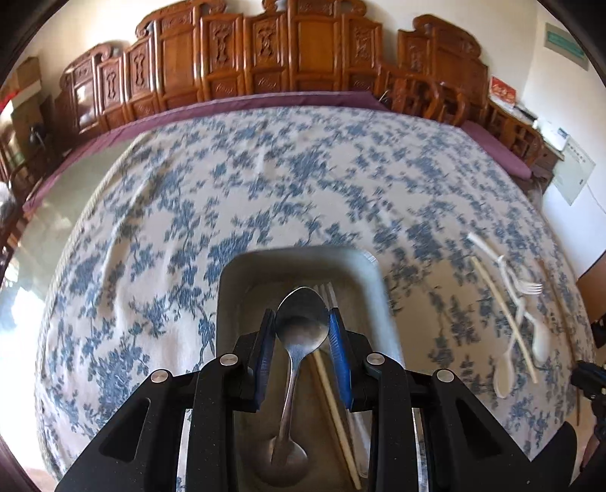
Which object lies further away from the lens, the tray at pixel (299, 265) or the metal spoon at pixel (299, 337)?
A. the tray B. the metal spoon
A
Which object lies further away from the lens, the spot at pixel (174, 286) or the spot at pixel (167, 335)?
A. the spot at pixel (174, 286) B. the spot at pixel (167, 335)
A
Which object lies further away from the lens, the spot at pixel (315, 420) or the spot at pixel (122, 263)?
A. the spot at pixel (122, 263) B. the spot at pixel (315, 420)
A
